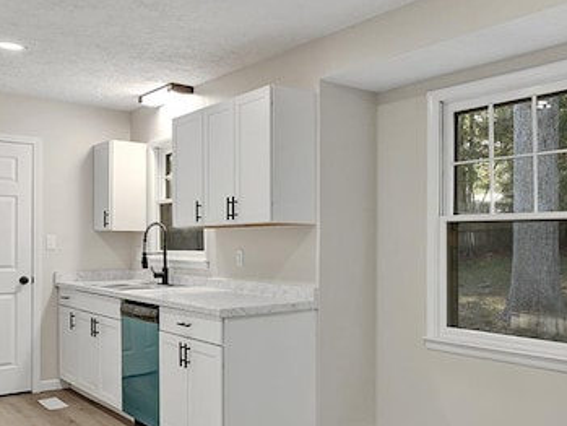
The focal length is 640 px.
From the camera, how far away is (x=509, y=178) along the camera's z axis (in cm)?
330

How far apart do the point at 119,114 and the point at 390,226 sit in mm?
3197

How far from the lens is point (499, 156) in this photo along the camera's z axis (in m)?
3.34

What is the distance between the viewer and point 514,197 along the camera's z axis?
10.7ft

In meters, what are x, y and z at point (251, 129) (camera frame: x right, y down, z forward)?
(-0.18, -0.49, 3.84)

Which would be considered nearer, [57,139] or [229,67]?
[229,67]

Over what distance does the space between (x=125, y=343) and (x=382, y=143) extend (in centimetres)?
216

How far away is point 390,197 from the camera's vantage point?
3884 mm

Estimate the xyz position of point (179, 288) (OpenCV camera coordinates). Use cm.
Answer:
(-75, 56, 477)

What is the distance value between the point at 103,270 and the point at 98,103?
1451 mm

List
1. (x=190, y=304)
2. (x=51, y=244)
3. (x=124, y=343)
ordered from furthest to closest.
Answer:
1. (x=51, y=244)
2. (x=124, y=343)
3. (x=190, y=304)

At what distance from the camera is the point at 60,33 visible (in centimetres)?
392

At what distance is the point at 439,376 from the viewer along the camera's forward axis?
3.51 meters

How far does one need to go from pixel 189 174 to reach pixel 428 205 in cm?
170

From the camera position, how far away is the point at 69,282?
5509 millimetres

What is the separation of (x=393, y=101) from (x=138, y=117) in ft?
9.24

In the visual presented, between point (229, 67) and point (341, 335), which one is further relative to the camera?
point (229, 67)

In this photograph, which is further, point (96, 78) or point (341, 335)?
point (96, 78)

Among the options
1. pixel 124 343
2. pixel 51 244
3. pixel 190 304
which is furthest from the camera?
pixel 51 244

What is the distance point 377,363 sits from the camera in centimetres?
393

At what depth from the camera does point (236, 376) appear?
133 inches

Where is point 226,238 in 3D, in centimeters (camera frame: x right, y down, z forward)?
(-40, 19, 469)

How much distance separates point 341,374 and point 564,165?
1.77 metres
